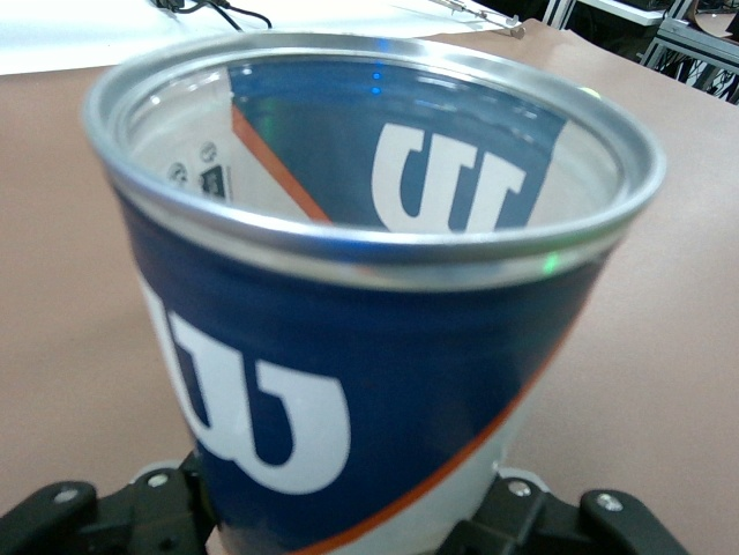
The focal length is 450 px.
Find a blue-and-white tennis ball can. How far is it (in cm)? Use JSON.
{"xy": [394, 266], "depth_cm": 5.9}
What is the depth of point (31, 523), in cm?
8.4
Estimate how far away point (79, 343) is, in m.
0.258
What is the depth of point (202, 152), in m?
0.112
